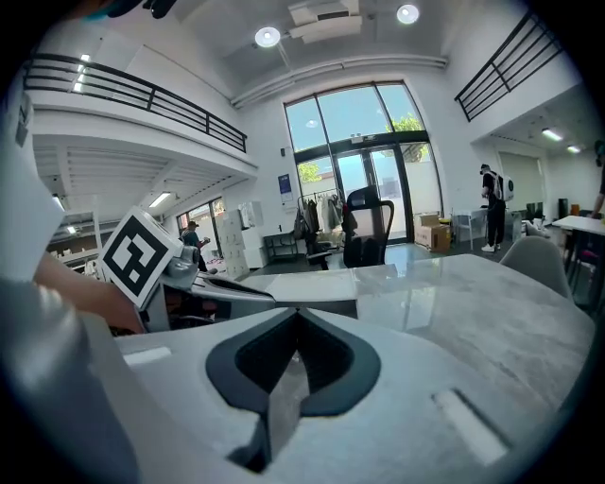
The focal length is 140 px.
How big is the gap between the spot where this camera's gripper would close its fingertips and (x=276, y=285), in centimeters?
32.2

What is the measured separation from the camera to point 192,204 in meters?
4.44

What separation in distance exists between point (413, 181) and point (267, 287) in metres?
4.00

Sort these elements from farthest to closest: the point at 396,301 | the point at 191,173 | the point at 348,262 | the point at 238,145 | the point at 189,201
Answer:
1. the point at 189,201
2. the point at 238,145
3. the point at 191,173
4. the point at 348,262
5. the point at 396,301

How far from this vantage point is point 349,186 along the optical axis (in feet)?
10.75

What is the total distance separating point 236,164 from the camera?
2829mm

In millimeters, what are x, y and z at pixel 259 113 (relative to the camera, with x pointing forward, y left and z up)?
(3256, 1147, 3600)

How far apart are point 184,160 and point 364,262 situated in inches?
114.64

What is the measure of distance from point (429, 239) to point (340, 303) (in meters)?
3.15

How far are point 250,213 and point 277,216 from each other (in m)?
0.70

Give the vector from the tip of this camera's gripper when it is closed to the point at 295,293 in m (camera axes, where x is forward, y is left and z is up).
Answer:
(0.249, 0.003, -0.088)

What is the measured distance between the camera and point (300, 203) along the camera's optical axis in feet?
11.31

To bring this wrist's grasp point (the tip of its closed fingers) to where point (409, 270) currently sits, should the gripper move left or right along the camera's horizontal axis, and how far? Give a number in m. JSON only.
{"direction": "right", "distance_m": 0.440}

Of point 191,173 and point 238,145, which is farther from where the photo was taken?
point 238,145

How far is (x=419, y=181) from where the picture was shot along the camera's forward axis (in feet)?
8.92

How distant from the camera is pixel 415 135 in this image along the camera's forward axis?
247.8cm

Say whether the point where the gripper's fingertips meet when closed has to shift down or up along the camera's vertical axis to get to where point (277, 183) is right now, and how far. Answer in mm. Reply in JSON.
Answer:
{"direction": "up", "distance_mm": 1451}

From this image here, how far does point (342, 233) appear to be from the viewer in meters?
3.03

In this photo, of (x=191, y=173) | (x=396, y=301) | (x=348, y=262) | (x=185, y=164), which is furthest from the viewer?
(x=191, y=173)

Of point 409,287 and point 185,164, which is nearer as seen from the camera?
point 409,287

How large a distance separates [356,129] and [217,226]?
14.835 ft

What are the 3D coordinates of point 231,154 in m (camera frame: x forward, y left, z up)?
(2.585, 1.435, 1.775)

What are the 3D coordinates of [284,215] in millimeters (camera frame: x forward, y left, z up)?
(3548, 387, 601)

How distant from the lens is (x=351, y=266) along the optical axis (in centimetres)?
125.0

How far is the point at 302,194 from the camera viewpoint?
3.53m

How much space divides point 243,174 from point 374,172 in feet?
10.45

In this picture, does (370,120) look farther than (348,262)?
Yes
